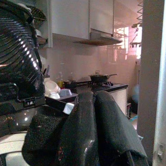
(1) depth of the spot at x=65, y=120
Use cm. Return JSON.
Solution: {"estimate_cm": 7.5}
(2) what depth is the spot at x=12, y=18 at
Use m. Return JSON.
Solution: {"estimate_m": 0.462}
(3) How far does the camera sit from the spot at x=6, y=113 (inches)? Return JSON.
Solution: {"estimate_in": 17.8}
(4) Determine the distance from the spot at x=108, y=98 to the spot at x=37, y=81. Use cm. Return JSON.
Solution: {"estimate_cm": 46.1}
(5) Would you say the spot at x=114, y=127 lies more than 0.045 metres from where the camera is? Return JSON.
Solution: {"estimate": true}
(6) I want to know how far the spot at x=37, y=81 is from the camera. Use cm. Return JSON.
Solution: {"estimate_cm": 50.7}
